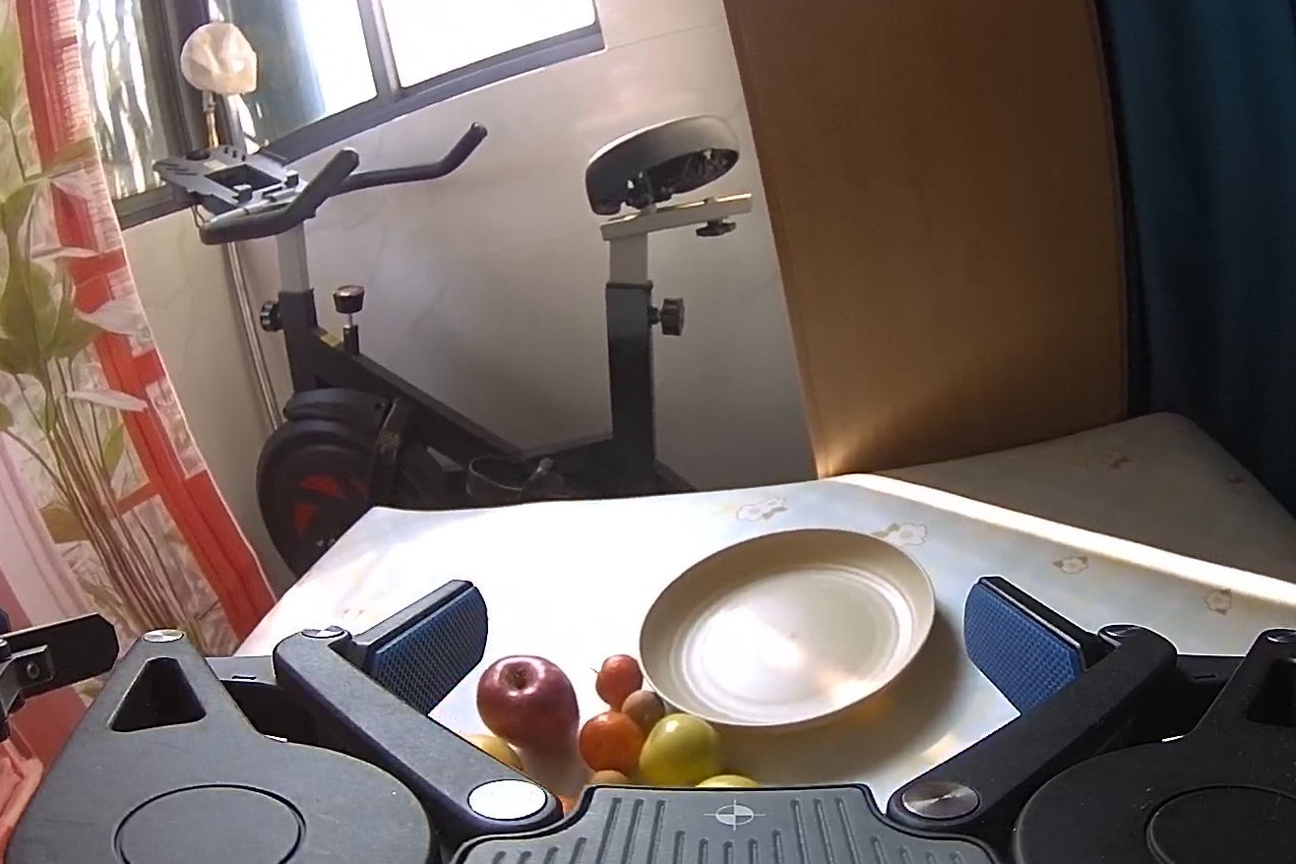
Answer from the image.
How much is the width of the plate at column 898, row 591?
about 19.3 centimeters
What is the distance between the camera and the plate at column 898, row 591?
about 47.3 centimeters
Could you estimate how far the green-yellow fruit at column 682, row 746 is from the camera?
about 35.9 centimeters
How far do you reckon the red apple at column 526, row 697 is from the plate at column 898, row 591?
about 24.7 centimeters
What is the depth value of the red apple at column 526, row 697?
about 39.7 centimeters
